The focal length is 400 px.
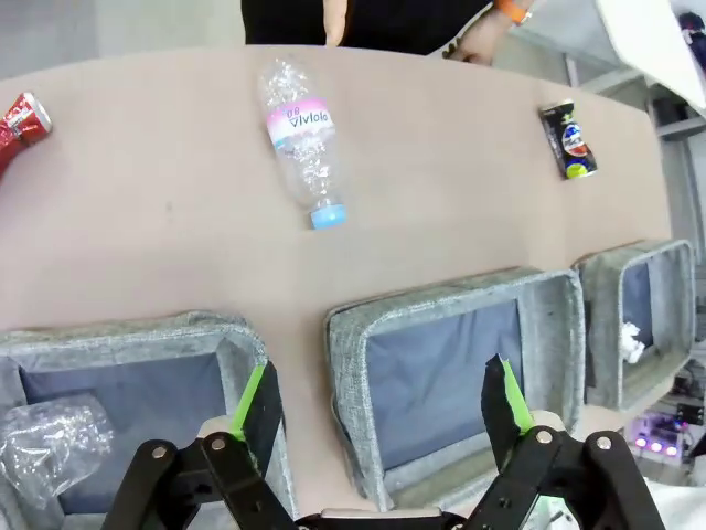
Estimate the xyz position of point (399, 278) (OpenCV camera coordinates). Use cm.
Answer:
(4.6, 0.8, 42.2)

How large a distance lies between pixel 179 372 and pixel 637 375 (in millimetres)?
675

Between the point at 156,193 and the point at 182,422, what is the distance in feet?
0.71

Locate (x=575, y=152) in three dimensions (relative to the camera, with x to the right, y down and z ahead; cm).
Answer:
(30.2, -16.3, 48.1)

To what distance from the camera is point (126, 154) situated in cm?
32.6

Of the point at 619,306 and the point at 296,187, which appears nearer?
the point at 296,187

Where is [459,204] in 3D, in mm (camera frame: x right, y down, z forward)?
(119, -76, 451)

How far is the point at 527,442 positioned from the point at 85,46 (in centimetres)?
159.0

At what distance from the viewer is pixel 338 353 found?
1.142ft

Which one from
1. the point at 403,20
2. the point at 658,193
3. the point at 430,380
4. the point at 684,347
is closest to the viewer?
the point at 430,380

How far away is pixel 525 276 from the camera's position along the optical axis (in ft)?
1.26

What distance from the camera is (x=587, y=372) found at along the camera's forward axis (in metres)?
0.50

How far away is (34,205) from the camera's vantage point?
29.2 cm

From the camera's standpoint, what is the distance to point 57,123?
299 mm

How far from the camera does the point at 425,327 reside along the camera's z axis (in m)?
0.42

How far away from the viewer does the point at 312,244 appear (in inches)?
15.34

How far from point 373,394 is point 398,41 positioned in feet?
1.61

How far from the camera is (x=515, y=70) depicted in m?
1.65

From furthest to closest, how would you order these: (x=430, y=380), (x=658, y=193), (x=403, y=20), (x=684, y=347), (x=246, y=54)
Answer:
(x=658, y=193), (x=684, y=347), (x=403, y=20), (x=430, y=380), (x=246, y=54)

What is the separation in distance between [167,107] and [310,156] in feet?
0.51

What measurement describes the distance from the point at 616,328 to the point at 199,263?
1.640 ft

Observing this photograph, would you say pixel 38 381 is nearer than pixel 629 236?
Yes

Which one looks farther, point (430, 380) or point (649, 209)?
point (649, 209)
